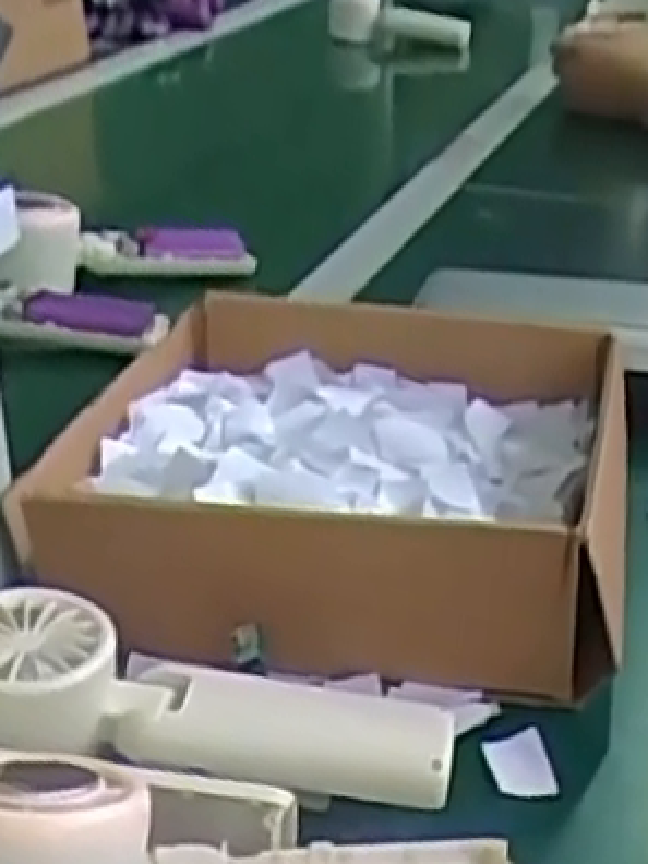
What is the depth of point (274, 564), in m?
0.557
